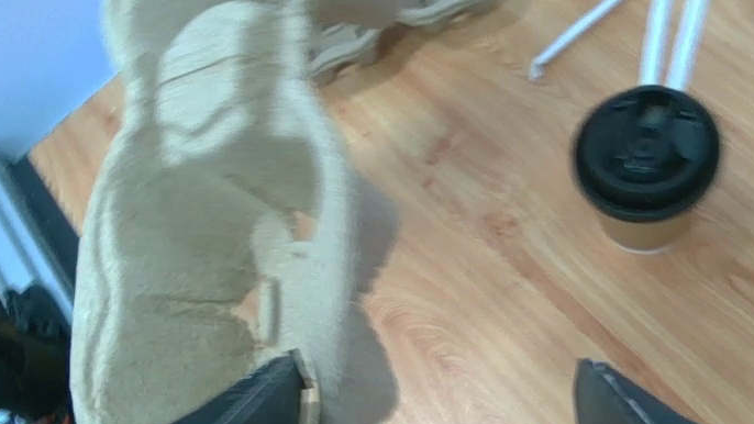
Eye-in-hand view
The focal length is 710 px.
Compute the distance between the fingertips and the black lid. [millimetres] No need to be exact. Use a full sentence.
Distance from the claw tips to the black lid is estimated at 314 millimeters.
